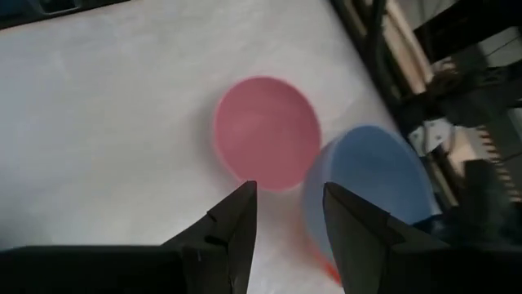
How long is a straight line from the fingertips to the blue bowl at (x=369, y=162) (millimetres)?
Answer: 219 mm
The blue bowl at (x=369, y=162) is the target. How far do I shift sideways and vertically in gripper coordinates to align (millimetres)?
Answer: 110 mm to the right; 64 mm down
